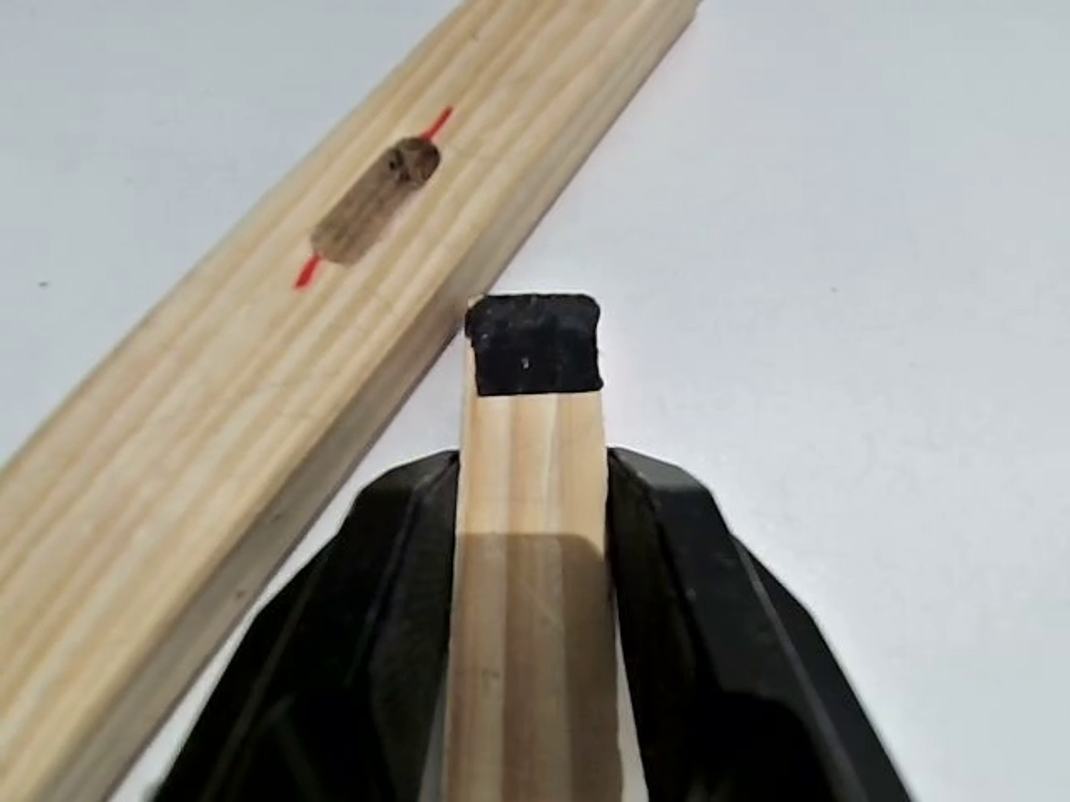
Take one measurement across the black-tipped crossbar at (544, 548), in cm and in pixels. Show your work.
True size ≈ 2.5 cm
Endpoints: (455, 548), (606, 548)
Apparent size = 606 − 455 = 151 px
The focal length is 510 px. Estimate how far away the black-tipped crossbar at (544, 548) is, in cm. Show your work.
Distance = focal length × true size ÷ apparent size = 510 × 2.5 ÷ 151 = 8.4 cm
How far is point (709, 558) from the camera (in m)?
0.064
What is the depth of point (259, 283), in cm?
9.6
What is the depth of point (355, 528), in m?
0.070
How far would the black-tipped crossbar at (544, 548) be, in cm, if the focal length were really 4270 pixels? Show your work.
Distance = focal length × true size ÷ apparent size = 4270 × 2.5 ÷ 151 = 70.7 cm
